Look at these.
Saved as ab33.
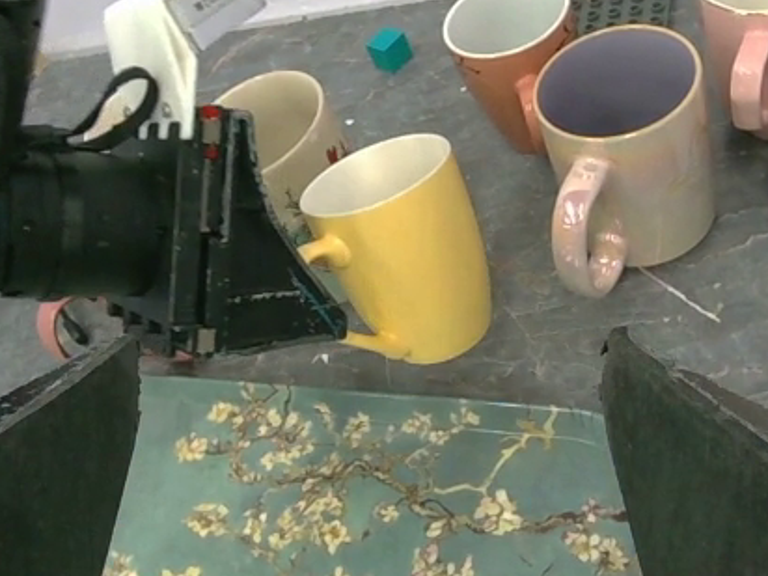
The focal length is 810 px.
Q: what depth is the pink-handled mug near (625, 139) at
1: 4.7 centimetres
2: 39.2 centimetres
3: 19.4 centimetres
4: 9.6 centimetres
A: 2
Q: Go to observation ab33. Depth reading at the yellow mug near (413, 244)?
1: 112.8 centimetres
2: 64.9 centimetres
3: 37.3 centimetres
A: 3
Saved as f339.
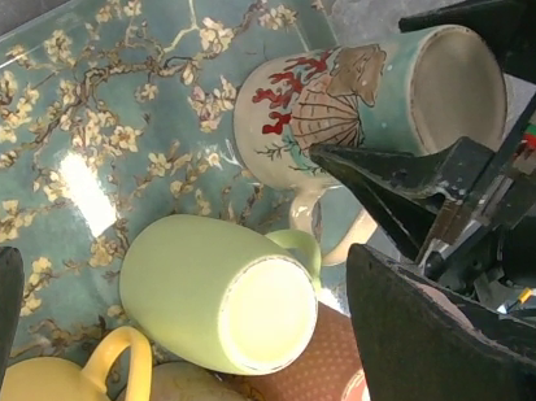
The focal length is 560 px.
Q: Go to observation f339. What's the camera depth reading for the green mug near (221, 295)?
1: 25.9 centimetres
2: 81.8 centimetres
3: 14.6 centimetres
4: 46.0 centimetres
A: 1
